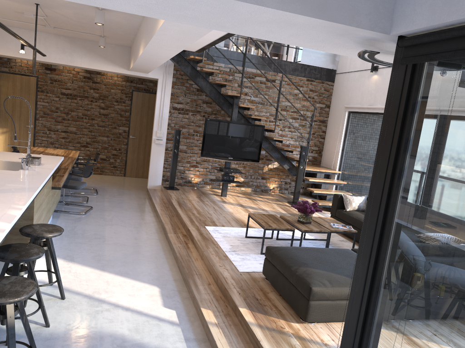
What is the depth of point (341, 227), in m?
5.321
